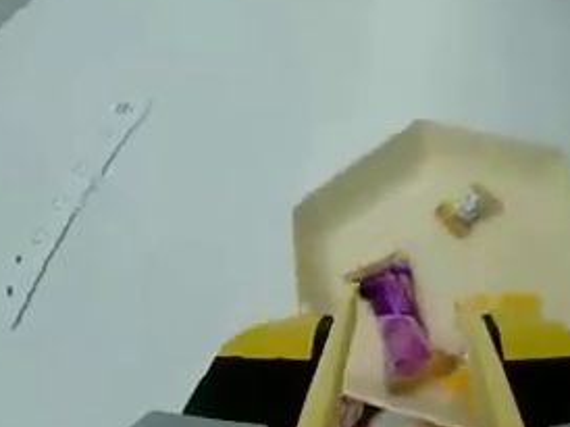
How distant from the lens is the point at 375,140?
13.68 inches

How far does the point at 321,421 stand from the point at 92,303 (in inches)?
12.23

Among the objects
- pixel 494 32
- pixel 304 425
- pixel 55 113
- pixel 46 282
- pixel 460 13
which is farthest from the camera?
pixel 55 113

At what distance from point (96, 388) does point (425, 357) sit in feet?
0.769

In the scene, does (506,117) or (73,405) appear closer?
(73,405)

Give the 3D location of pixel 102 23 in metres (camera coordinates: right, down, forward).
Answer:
(-0.301, -0.270, 0.603)

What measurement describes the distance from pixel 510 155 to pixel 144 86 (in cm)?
39.0

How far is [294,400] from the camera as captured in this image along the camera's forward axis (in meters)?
0.078

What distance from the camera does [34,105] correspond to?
1.718 ft

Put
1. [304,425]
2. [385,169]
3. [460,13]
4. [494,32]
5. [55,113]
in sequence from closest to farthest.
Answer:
[304,425] → [385,169] → [494,32] → [460,13] → [55,113]

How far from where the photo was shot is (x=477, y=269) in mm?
262

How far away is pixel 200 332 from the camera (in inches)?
11.70

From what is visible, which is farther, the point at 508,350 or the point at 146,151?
the point at 146,151

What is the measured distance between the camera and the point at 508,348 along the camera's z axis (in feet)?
0.276

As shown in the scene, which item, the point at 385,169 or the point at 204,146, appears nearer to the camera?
the point at 385,169

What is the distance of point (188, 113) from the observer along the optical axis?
1.395 ft

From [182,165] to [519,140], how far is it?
27.9cm

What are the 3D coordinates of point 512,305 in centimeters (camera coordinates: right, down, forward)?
(13.0, 5.9, 23.3)

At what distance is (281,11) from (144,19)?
220 mm

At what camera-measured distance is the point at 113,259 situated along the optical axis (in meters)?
0.350

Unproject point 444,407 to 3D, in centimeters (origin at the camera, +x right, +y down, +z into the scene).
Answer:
(7.6, 10.6, 20.8)

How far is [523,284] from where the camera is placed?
0.246m

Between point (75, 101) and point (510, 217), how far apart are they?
493 millimetres
